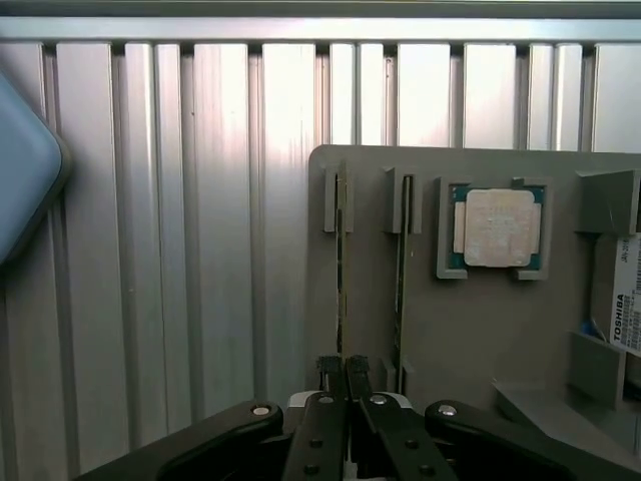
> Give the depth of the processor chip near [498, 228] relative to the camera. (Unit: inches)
About 8.6in from the camera.
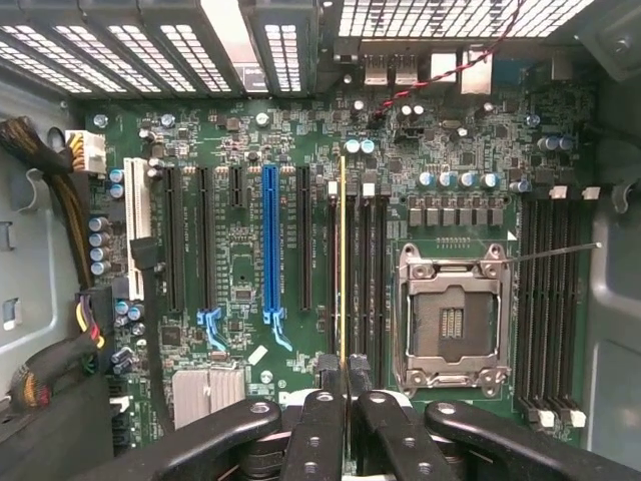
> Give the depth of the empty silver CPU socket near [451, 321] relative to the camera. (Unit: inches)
About 10.1in from the camera.
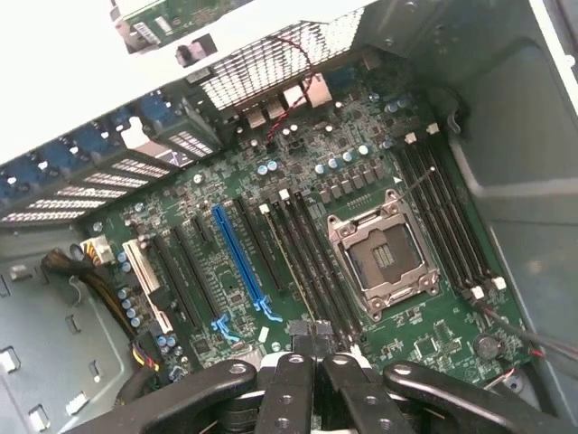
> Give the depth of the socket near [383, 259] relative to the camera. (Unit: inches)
About 12.4in from the camera.
